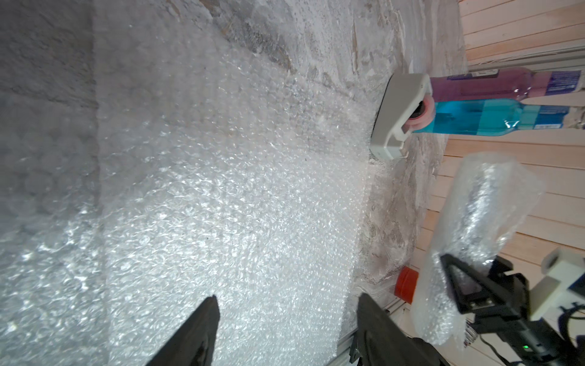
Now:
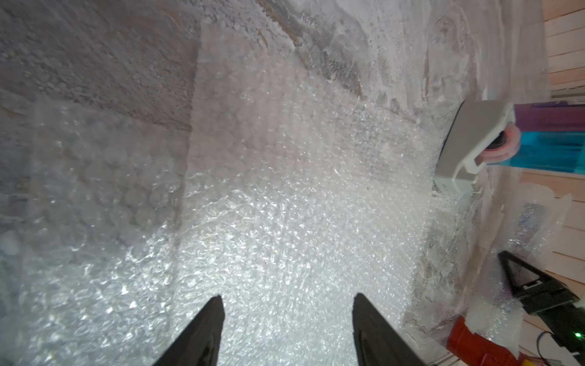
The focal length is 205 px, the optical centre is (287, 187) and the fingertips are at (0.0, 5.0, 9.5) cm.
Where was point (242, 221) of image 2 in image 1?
[175, 200]
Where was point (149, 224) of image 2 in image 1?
[63, 211]
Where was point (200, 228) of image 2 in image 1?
[126, 210]
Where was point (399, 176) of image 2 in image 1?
[336, 146]
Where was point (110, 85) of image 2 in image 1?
out of view
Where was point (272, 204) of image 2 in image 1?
[206, 181]
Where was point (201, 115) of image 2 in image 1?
[108, 90]
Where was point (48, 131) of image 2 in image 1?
out of view
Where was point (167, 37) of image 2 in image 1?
[48, 0]
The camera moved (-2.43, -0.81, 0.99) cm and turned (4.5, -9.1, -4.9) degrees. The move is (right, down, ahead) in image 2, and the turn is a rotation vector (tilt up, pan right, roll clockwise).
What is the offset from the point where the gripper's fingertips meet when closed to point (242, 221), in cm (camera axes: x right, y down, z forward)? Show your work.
Match in image 1: (175, 200)
Lens distortion: small
With the camera's turn undone = (175, 200) rotated by (-4.5, 9.1, 4.9) degrees = (212, 207)
Shift in x = 212 - 242 = -30 px
Pixels from centre = 212 - 287 = -75 px
Depth = (focal length × move right - pixels from centre × move ahead) / shift = (205 × (-2.43) - (-75) × 0.99) / (-30) = (-498.15 - (-74.25)) / (-30) = -423.9 / (-30) = 14.1 cm
Right of the camera = (x - centre x) × depth / focal length = (242 - 287) × 14.1 / 205 = -3.1 cm
Down from the camera = (y - centre y) × depth / focal length = (221 - 187) × 14.1 / 205 = 2.3 cm
From the fingertips = (right, down, depth) - fingertips = (-3.1, 2.3, 14.1) - (0.0, 5.0, 9.5) = (-3.1, -2.7, 4.6) cm
Would closing now pinch that exact spot? no
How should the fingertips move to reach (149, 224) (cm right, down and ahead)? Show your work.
Match in image 1: (63, 211)
Lens distortion: small
With the camera's turn undone = (63, 211) rotated by (-4.5, 9.1, 4.9) degrees = (121, 207)
Shift in x = 121 - 149 = -28 px
Pixels from centre = 121 - 287 = -166 px
Depth = (focal length × move right - pixels from centre × move ahead) / shift = (205 × (-2.43) - (-166) × 0.99) / (-28) = (-498.15 - (-164.34)) / (-28) = -333.81 / (-28) = 11.9 cm
Right of the camera = (x - centre x) × depth / focal length = (149 - 287) × 11.9 / 205 = -8.0 cm
Down from the camera = (y - centre y) × depth / focal length = (224 - 187) × 11.9 / 205 = 2.1 cm
From the fingertips = (right, down, depth) - fingertips = (-8.0, 2.1, 11.9) - (0.0, 5.0, 9.5) = (-8.0, -2.9, 2.4) cm
Would closing now pinch that exact spot? no
